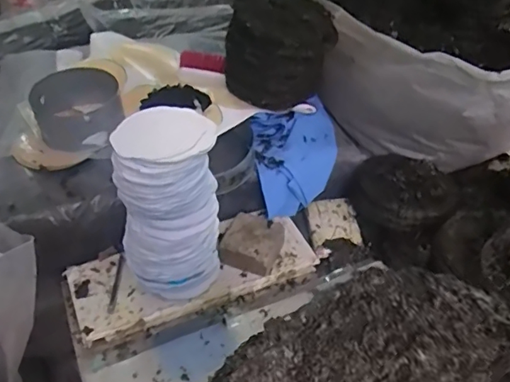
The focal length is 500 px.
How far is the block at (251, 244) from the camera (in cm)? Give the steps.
Edges: (223, 233), (279, 255)
True span ≈ 11.4 cm
Span in the image = sqrt((279 - 223)^2 + (255 - 233)^2) = 60 px
Distance = focal length * true span / span in the image = 500 * 11.4 / 60 = 95.0 cm
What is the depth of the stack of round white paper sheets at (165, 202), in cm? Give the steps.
Edges: (162, 106), (166, 298)
True span ≈ 31.3 cm
Span in the image = sqrt((166 - 162)^2 + (298 - 106)^2) = 192 px
Distance = focal length * true span / span in the image = 500 * 31.3 / 192 = 81.5 cm
